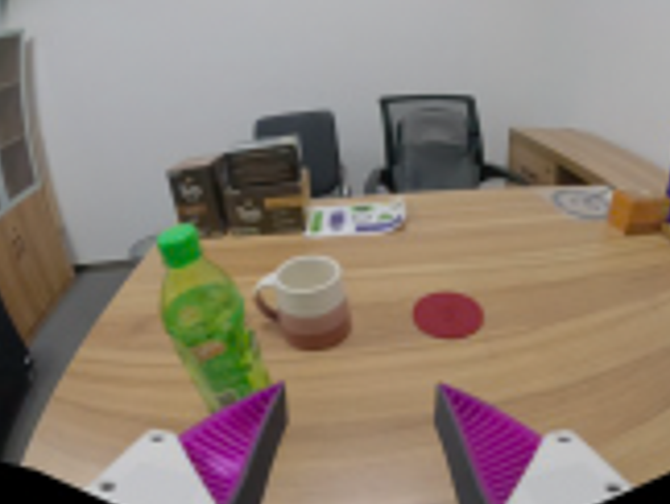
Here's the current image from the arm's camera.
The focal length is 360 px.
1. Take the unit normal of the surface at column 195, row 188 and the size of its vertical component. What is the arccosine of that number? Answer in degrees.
~89°
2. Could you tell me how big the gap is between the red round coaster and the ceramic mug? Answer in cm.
~8 centimeters
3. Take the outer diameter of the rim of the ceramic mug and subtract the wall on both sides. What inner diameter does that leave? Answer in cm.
~7 centimeters
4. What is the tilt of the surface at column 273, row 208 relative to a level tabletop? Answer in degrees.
~90°
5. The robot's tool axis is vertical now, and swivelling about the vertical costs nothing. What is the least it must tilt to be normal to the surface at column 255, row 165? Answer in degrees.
~89°
